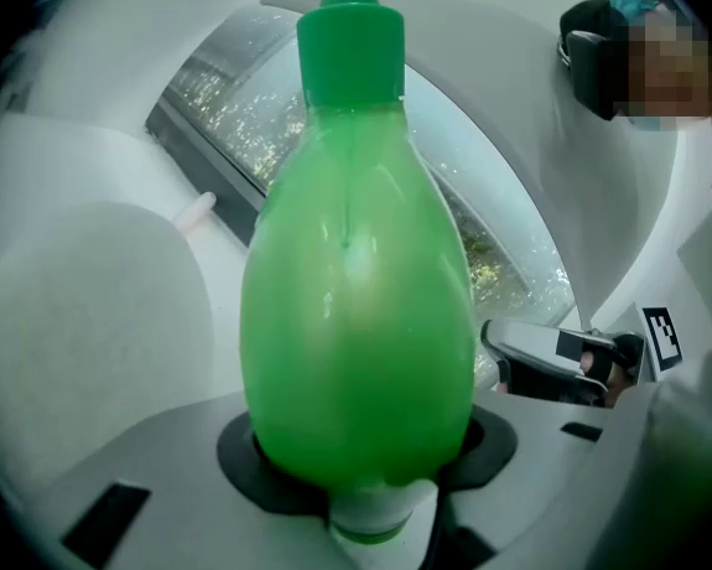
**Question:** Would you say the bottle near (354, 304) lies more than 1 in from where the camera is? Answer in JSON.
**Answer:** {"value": true}

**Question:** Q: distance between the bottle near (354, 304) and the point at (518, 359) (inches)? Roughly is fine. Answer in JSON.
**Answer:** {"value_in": 5}

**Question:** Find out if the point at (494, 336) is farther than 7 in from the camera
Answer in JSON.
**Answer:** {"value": false}

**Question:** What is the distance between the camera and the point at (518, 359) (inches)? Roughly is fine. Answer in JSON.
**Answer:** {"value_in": 4}

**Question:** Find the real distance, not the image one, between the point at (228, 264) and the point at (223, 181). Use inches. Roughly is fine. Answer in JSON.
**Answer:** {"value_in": 6}

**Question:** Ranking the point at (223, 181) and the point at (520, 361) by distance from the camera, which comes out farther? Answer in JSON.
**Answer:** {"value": "point at (223, 181)"}

